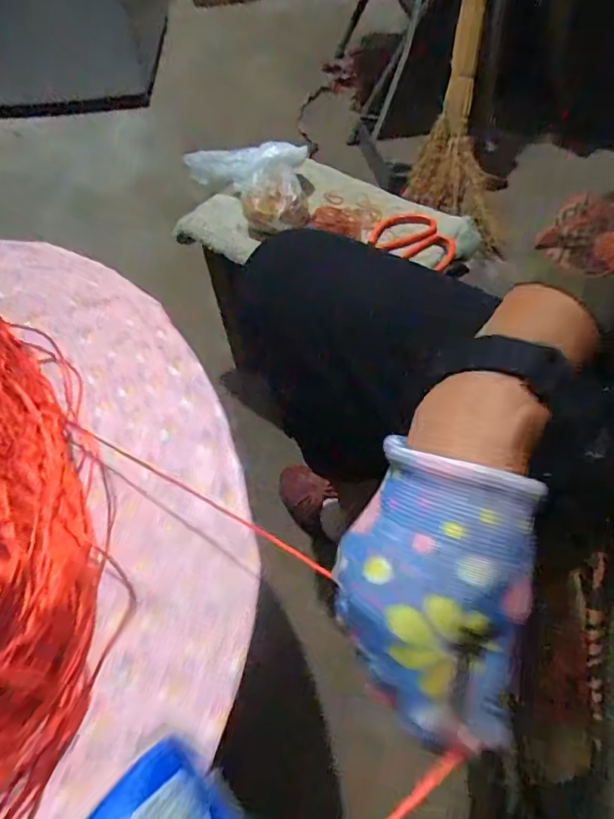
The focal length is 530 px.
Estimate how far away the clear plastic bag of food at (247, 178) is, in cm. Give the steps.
Opposite edges: (183, 157), (307, 157)
True size ~ 16.5 cm
Size in pixels = 307 - 183 = 124 px
Distance from the camera = focal length * true size / size in pixels = 530 * 16.5 / 124 = 70.5 cm
